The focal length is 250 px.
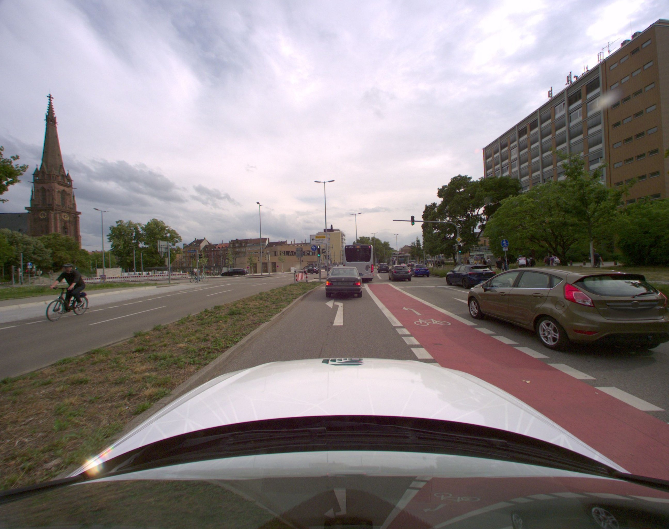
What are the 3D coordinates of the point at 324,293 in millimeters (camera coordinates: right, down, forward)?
(-762, 1577, 13141)

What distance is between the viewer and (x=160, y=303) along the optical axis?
1128 centimetres

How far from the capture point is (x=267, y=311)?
7.61m

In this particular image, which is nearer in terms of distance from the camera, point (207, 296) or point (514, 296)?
point (514, 296)

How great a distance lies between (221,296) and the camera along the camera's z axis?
1253 centimetres

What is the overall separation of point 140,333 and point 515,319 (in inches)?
305

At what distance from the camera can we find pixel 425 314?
7465 millimetres

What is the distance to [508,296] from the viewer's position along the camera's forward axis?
5.45m

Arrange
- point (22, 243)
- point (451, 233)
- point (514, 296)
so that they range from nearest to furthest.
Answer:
point (514, 296), point (451, 233), point (22, 243)

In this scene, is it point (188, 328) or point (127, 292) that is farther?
point (127, 292)

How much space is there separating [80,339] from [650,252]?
3831 centimetres

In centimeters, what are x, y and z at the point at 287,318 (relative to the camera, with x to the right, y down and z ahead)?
(-149, 156, 714)

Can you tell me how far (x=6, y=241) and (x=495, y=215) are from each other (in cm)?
11703

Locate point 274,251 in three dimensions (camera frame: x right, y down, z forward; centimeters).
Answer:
(-1900, -331, 7315)

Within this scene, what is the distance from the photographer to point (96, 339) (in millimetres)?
5327

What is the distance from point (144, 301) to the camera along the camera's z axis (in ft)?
42.5

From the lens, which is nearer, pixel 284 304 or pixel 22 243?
pixel 284 304

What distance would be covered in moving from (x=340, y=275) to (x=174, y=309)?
254 inches

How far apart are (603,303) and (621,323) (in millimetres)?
330

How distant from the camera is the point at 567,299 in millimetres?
4111

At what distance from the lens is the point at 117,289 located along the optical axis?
18.0m

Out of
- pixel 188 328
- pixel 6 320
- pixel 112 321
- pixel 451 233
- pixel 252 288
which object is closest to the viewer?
pixel 188 328

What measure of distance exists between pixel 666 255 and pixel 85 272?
3704 centimetres
